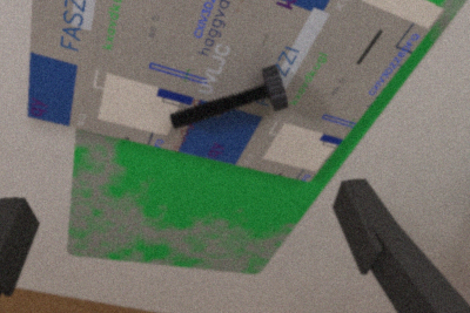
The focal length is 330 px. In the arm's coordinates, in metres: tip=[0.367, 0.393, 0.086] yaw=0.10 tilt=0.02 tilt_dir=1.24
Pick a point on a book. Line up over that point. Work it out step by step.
Book: at (201, 24)
Spot straight below the gripper: (183, 48)
Offset right in the image: about 0.012 m
Offset up in the image: about 0.015 m
Image right, in the arm's axes = (cos(yaw), sin(yaw)) = (cos(0.10), sin(0.10)) = (0.995, 0.100)
Image up, in the arm's axes = (-sin(yaw), cos(yaw)) = (-0.100, 0.995)
Move = offset right * image right + offset up * image up = 0.012 * (0.995, 0.100) + 0.015 * (-0.100, 0.995) = (0.010, 0.016) m
Goal = tip + move = (0.367, 0.393) + (0.010, 0.016) = (0.377, 0.409) m
Length of the move = sqrt(0.010^2 + 0.016^2) = 0.019 m
Lined up before moving (within 0.02 m)? 0.019 < 0.02, so yes
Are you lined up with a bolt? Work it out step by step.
Bolt: at (235, 101)
Spot straight below the gripper: (183, 48)
Offset right in the image: about 0.031 m
Offset up in the image: about -0.028 m
Image right, in the arm's axes = (cos(yaw), sin(yaw)) = (cos(0.10), sin(0.10)) = (0.995, 0.100)
Image up, in the arm's axes = (-sin(yaw), cos(yaw)) = (-0.100, 0.995)
Move = offset right * image right + offset up * image up = 0.031 * (0.995, 0.100) + (-0.028) * (-0.100, 0.995) = (0.034, -0.025) m
Goal = tip + move = (0.367, 0.393) + (0.034, -0.025) = (0.401, 0.368) m
Length of the move = sqrt(0.034^2 + (-0.025)^2) = 0.042 m
Lined up (within 0.02 m)? 0.042 >= 0.02, so no
